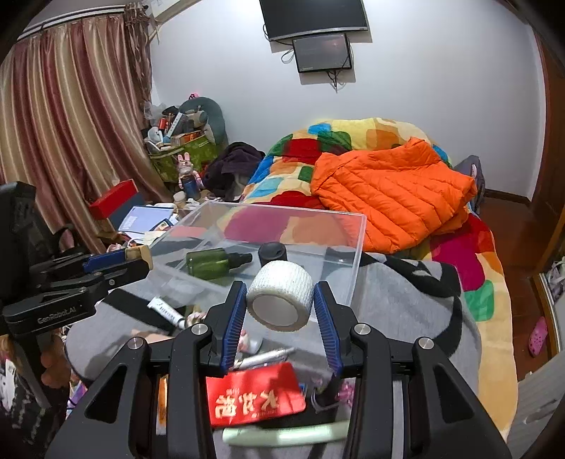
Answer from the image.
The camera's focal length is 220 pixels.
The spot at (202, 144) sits 165.1 centimetres from the camera.
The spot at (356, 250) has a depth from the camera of 20.5 centimetres.
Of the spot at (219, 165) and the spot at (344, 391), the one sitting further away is the spot at (219, 165).
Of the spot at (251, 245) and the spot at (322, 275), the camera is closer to the spot at (322, 275).
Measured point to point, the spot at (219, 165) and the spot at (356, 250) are 96.6 centimetres apart.
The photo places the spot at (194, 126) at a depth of 165.5 centimetres.
